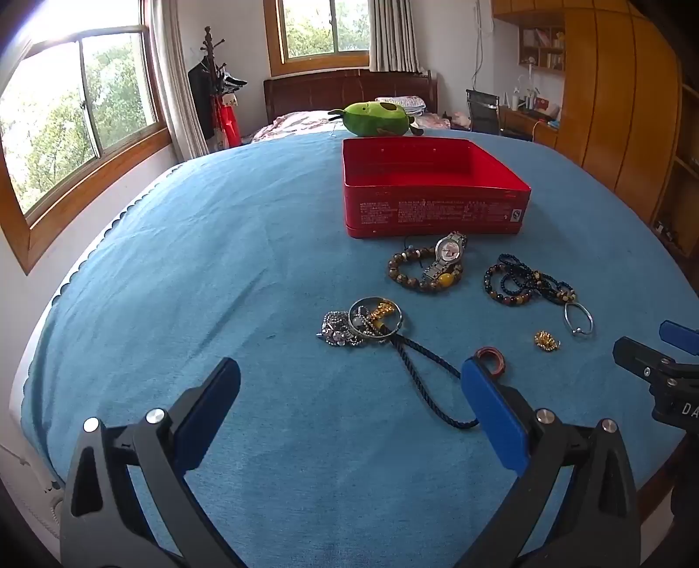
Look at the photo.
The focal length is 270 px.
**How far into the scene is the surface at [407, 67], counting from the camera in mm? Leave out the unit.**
1986

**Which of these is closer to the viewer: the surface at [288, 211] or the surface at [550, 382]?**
surface at [550, 382]

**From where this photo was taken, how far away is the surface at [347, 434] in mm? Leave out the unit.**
170

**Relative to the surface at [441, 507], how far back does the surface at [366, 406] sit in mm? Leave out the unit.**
59

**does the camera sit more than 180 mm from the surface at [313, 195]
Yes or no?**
Yes.

